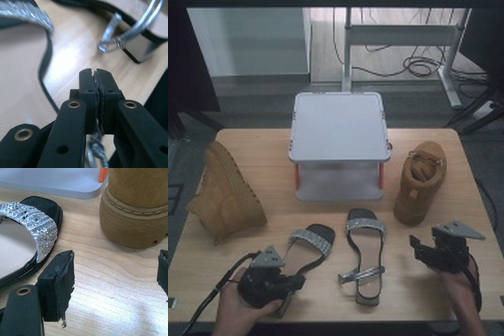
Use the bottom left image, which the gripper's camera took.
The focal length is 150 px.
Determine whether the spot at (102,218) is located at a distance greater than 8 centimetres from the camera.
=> yes
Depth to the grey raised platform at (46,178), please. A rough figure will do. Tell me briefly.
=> Roughly 28 centimetres from the viewpoint.
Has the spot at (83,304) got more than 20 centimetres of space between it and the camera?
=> no
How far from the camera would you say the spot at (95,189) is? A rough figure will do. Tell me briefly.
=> It's about 23 centimetres away.
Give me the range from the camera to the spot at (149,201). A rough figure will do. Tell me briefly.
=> That's 13 centimetres.
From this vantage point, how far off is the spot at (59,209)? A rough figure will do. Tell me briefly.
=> I'd say 21 centimetres.
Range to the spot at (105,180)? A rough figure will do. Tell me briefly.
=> The camera is 25 centimetres from the spot at (105,180).
